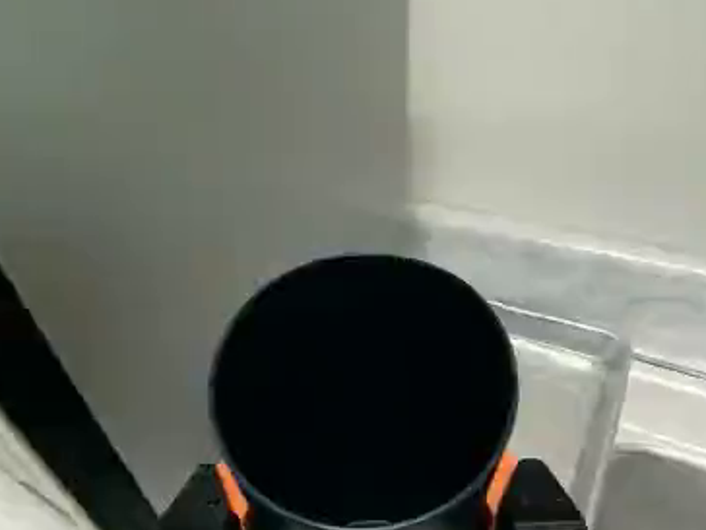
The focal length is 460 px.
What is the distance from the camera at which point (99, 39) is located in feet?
0.615

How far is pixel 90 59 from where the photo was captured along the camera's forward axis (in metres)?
0.185

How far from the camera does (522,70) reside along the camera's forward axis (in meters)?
0.429

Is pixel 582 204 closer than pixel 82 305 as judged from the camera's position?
No

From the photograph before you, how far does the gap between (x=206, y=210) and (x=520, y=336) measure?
0.336 meters

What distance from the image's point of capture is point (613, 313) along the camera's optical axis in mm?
436

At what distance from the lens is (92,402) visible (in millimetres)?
208

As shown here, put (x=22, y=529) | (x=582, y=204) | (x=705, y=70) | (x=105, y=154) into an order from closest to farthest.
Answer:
(x=105, y=154) < (x=22, y=529) < (x=705, y=70) < (x=582, y=204)

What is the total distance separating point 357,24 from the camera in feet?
1.101

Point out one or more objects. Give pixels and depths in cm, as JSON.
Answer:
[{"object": "tray", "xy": [613, 418], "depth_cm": 34.3}, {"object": "wall", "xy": [617, 86], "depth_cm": 39.6}]

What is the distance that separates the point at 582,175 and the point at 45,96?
16.07 inches

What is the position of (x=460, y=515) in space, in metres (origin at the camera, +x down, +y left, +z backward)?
(0.056, -0.024, -0.095)

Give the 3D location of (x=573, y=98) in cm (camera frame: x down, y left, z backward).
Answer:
(-13.6, -18.5, -41.6)

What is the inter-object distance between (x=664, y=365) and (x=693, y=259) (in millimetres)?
98

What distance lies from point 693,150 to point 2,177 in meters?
0.451

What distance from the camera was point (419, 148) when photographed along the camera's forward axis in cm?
51.0

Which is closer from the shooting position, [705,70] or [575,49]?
[705,70]

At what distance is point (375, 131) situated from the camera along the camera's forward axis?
38.6cm
